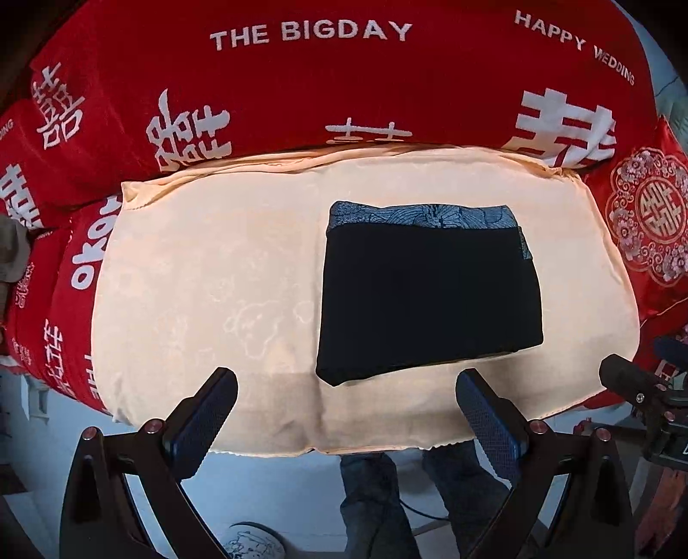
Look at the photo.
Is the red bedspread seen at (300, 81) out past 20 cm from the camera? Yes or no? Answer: yes
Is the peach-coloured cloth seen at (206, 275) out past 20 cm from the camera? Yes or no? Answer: yes
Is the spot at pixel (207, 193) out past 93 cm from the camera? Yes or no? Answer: no
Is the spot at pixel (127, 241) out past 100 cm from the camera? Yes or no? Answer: no
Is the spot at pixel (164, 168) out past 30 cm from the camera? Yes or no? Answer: yes
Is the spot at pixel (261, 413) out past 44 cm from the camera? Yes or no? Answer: no
